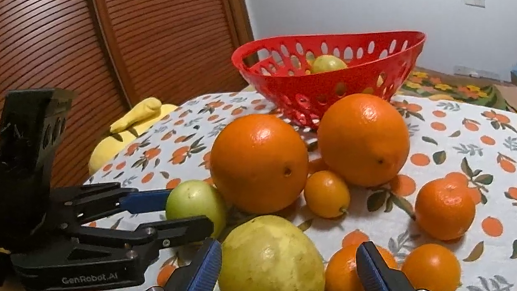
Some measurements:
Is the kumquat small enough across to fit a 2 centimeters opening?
No
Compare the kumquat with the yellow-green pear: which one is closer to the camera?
The yellow-green pear
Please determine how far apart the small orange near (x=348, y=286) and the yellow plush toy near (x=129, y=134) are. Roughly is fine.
77 centimeters
